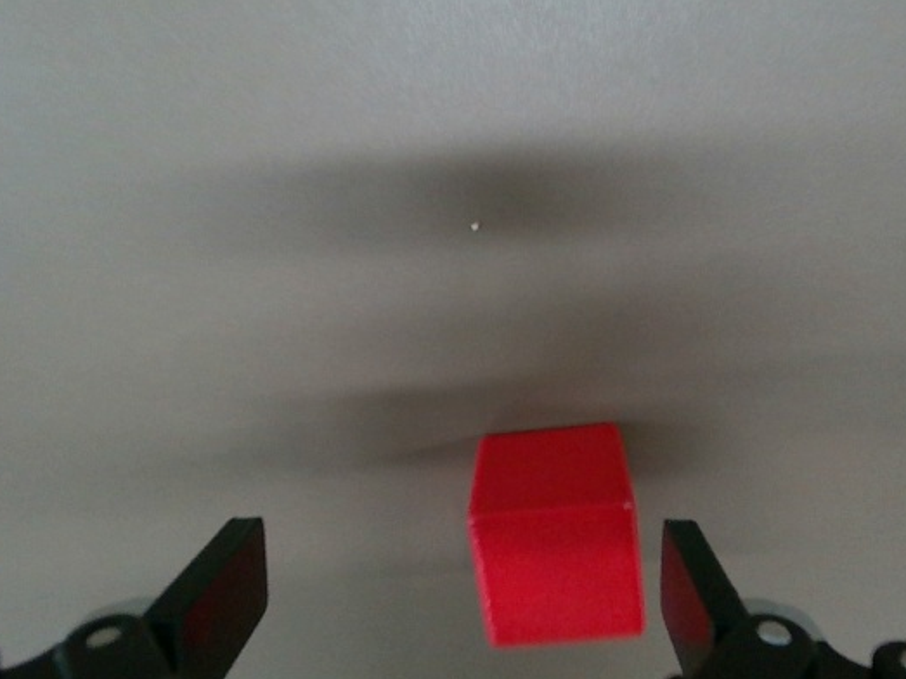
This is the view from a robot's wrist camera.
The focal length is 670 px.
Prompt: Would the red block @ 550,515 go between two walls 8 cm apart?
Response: yes

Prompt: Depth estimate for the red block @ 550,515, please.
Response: 19.5 cm

